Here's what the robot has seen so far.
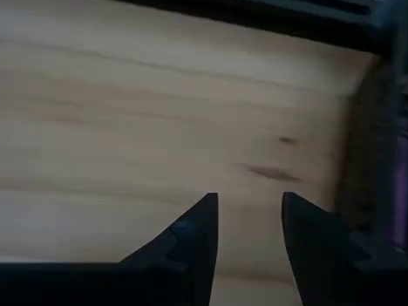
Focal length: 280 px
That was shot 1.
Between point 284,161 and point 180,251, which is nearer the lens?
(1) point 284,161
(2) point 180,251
(2) point 180,251
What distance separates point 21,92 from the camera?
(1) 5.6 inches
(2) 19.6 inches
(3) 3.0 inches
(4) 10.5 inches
(1) 5.6 inches
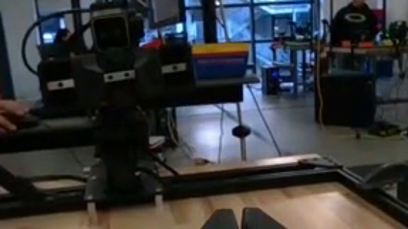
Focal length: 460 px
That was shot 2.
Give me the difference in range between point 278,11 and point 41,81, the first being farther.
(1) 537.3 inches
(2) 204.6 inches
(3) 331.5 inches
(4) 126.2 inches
(2) 204.6 inches
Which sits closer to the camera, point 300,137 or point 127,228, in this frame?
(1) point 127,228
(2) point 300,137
(1) point 127,228
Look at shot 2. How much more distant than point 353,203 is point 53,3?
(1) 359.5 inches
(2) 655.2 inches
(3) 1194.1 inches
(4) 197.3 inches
(4) 197.3 inches
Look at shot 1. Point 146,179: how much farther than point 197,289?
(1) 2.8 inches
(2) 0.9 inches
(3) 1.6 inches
(1) 2.8 inches
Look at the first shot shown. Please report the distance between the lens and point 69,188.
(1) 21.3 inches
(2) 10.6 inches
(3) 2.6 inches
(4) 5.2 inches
(4) 5.2 inches
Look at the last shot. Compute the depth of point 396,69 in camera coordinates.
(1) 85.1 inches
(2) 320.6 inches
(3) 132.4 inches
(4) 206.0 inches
(4) 206.0 inches
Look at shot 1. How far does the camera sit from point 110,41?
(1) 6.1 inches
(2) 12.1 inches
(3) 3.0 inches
(1) 6.1 inches
